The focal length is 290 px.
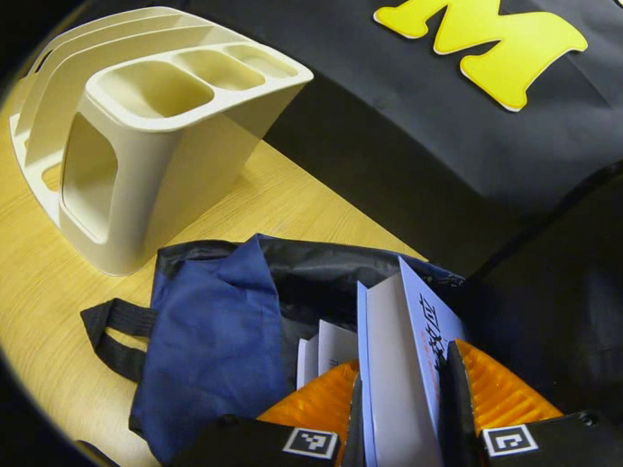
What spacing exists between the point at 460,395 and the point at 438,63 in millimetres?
529

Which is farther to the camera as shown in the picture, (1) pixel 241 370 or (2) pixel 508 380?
(1) pixel 241 370

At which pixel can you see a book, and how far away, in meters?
(399, 398), 0.097 meters

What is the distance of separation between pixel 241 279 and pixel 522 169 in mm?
478

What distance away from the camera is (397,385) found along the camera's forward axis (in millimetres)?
104

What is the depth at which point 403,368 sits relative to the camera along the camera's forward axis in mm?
110

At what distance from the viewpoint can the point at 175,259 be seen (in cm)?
20.5

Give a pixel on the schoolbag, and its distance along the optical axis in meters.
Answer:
[219, 336], 0.179 meters

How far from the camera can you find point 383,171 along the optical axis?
0.490 meters

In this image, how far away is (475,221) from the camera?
46.3 centimetres

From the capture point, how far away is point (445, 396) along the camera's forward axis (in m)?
0.095

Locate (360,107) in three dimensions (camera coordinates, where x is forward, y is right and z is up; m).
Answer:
(0.450, 0.069, 0.248)

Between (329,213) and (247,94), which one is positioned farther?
(329,213)

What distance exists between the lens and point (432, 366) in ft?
0.360

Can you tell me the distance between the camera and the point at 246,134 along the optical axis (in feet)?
0.806

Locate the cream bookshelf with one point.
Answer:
(148, 128)

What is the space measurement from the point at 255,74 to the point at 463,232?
0.466 metres

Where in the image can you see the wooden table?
[25,290]

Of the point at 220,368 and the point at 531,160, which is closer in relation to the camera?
the point at 220,368

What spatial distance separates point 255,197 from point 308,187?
0.475 ft

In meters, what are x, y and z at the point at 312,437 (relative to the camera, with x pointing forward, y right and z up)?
(0.065, -0.006, -0.067)
